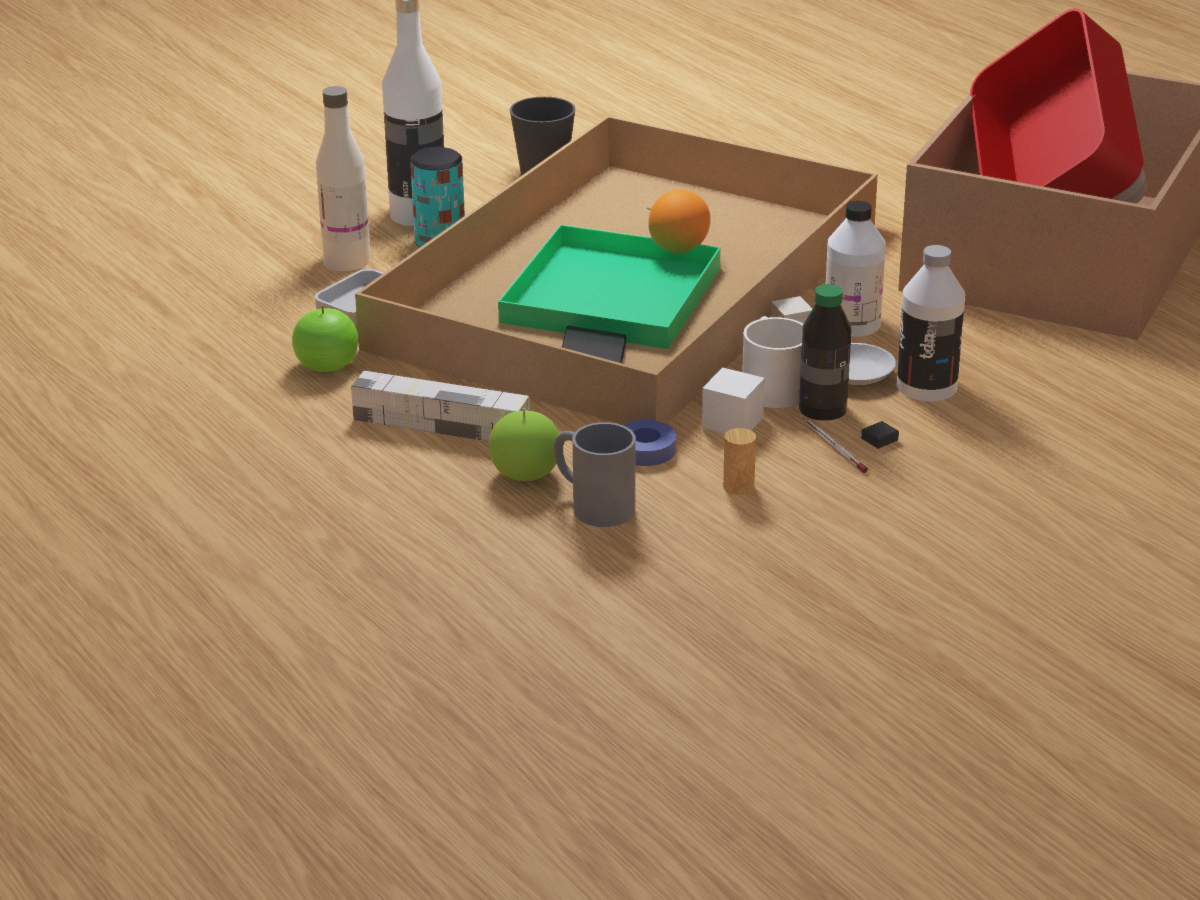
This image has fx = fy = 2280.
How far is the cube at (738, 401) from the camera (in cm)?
257.9
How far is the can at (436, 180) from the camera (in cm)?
287.0
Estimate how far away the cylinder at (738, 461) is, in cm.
245.3
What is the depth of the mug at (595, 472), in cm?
239.2
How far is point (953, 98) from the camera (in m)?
3.336
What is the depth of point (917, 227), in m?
2.762
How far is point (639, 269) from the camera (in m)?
2.858
